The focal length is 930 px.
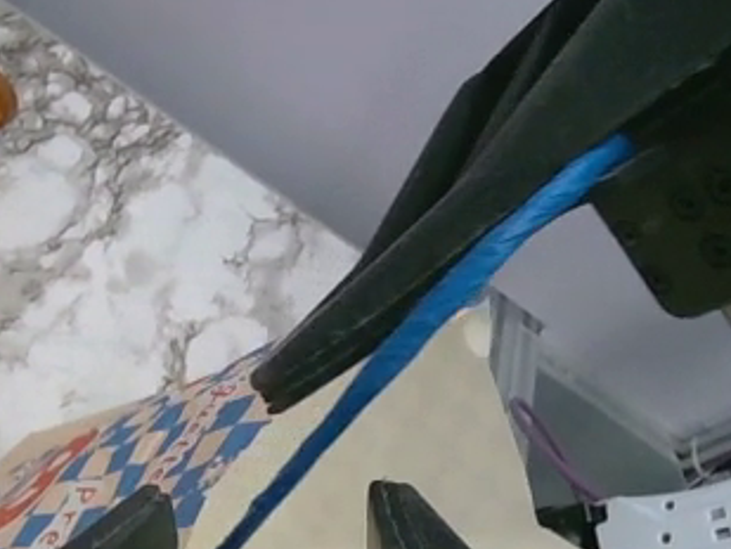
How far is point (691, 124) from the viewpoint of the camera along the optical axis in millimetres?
156

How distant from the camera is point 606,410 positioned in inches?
33.14

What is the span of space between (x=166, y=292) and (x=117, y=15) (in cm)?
21.8

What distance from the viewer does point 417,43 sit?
65.9cm

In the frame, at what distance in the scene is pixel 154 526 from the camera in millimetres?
123

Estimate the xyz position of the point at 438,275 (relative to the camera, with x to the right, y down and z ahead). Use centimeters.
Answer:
(1.0, 0.0, 12.7)

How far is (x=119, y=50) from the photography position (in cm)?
70.2

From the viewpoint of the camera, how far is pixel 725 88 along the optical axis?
0.149 meters

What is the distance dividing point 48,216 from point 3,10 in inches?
6.35

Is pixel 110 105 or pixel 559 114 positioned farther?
pixel 110 105

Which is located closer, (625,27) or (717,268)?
(625,27)

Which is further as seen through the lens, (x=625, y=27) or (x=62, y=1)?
(x=62, y=1)

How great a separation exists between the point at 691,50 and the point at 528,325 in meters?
0.721

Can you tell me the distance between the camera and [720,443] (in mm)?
858

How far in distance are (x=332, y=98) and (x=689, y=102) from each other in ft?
1.837

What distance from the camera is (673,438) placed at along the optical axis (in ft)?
2.887

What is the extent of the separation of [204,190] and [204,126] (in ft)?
0.286

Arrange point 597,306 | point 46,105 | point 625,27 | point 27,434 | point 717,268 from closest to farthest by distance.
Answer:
1. point 625,27
2. point 717,268
3. point 27,434
4. point 46,105
5. point 597,306

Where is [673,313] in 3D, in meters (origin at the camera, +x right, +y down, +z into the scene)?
(0.057, 0.008, 0.177)

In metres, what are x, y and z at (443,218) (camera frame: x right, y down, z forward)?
(0.010, -0.007, 0.126)

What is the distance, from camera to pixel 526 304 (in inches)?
32.46

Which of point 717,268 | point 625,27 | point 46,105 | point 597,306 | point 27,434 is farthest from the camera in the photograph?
point 597,306

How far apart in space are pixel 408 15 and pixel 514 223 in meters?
0.548
